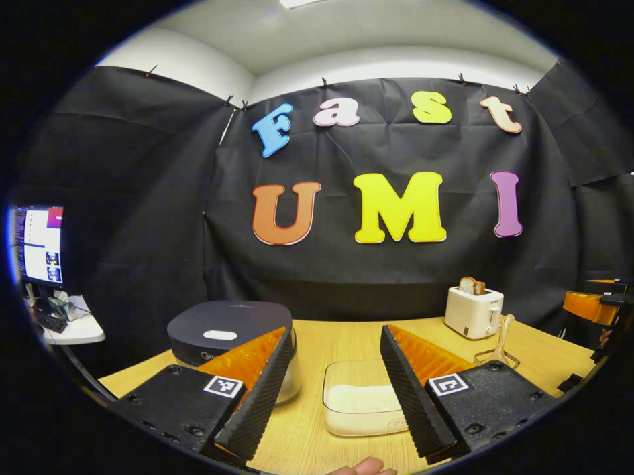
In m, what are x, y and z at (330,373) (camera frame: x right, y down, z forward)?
(0.021, 0.345, 0.383)

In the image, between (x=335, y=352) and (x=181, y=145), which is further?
(x=181, y=145)

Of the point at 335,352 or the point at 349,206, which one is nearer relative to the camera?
the point at 335,352

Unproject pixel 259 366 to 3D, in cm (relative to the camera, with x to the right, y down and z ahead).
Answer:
(-3.3, 7.9, 9.2)

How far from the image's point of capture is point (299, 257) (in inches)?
31.37

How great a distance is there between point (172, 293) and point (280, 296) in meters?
0.513

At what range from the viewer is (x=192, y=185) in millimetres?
886

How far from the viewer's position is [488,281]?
56.4 centimetres

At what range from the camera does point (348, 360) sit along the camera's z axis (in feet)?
1.449

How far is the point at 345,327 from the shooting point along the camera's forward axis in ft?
2.231

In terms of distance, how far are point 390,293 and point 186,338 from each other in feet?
2.148

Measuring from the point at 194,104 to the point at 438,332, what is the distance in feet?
5.260

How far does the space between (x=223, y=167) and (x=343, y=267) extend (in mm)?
801

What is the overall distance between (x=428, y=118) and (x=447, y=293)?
785 mm

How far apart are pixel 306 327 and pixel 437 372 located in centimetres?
68.6

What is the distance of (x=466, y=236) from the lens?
1.949 feet

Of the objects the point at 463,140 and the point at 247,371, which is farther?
the point at 463,140

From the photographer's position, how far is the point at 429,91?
633 mm

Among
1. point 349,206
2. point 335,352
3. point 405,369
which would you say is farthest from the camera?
point 349,206

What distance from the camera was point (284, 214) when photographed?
844 millimetres

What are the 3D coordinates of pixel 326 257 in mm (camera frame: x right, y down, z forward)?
(34, 83, 770)

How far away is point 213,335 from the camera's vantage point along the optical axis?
24.3cm

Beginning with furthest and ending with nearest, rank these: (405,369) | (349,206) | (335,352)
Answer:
(349,206) → (335,352) → (405,369)
